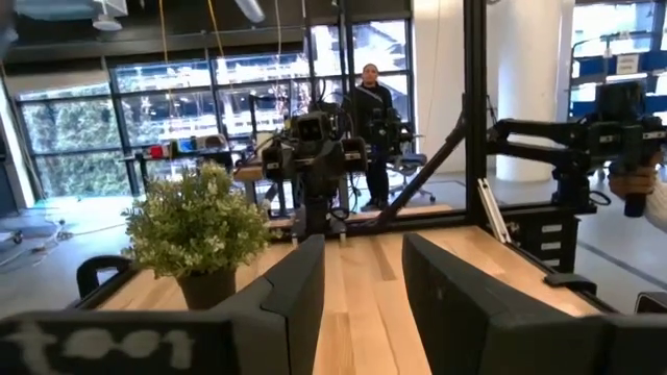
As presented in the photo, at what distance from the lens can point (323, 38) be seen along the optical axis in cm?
408.7

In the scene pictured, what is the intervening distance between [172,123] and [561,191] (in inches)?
171.04

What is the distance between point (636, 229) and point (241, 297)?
366.8cm

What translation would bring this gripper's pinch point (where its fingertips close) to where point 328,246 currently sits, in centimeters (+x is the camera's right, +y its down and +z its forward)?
(-2.5, 10.0, 61.7)

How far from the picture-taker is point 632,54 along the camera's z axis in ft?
11.760

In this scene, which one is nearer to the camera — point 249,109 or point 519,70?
point 519,70

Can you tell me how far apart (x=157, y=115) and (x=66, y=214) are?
1.658 meters

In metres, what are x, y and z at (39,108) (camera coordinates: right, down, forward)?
(-3.654, -1.012, 4.109)

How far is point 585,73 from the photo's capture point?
148.73 inches

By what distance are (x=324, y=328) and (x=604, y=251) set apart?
2.804m

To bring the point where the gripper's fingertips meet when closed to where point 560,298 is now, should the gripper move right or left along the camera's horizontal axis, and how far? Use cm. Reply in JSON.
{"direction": "right", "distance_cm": 30.3}

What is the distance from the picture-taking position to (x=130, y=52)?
4038 millimetres

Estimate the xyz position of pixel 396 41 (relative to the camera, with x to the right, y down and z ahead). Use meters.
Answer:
(0.739, -1.826, 4.095)

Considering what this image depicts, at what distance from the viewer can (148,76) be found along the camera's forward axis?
13.457ft

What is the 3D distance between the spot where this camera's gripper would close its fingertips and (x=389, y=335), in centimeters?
35.1

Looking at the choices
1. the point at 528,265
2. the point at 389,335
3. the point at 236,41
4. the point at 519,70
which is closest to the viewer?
the point at 389,335

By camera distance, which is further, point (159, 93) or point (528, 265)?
point (159, 93)

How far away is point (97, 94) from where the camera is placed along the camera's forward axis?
13.495 ft

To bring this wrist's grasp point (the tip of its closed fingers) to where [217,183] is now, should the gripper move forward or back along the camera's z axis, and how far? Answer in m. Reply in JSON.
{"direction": "forward", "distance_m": 0.340}

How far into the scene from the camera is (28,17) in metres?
3.913

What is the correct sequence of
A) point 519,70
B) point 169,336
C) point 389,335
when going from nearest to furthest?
point 169,336, point 389,335, point 519,70

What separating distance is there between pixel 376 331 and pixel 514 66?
4.109 metres

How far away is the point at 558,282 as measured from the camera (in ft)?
1.622

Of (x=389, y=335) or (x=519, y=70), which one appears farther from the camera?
(x=519, y=70)

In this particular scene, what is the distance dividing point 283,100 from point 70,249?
2.760 metres

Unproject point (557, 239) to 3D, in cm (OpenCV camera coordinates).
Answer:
(52.6, 11.4, 79.6)

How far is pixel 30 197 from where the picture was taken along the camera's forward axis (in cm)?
416.9
